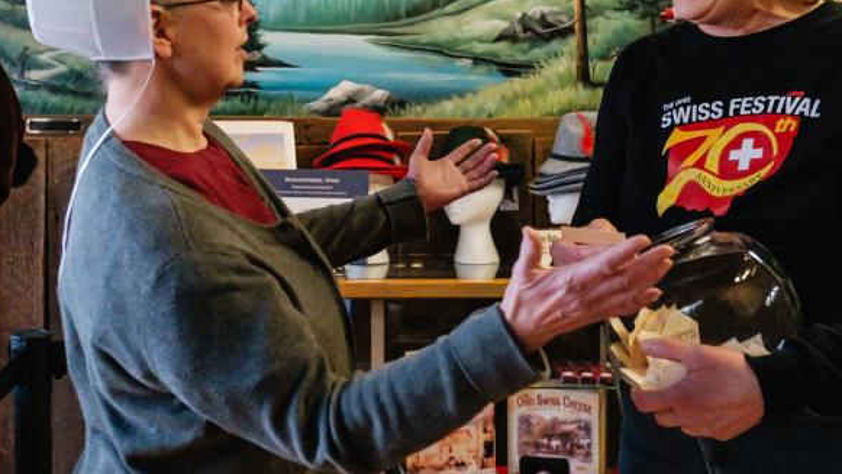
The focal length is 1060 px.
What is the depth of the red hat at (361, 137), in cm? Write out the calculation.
Edges: (313, 161), (407, 160)
Actual span ≈ 25.7 cm
Span in pixels = sqrt((407 - 313)^2 + (161 - 160)^2) = 94 px
Distance from the camera = focal length * actual span / span in pixels = 1060 * 25.7 / 94 = 289.8 cm
